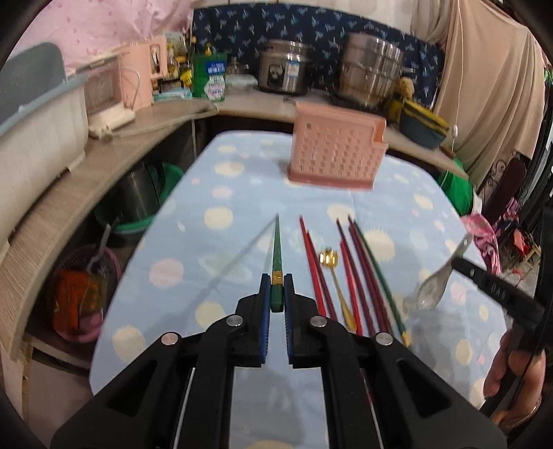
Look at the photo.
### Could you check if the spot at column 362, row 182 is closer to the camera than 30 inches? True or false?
True

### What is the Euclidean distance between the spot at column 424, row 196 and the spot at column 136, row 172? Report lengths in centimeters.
About 77.3 centimeters

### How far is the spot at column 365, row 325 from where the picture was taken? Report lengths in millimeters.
About 222 millimeters

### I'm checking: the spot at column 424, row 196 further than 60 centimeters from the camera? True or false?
False

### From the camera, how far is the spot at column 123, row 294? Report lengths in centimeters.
About 21.0 centimeters

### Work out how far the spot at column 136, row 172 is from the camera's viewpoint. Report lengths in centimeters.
About 48.6 centimeters

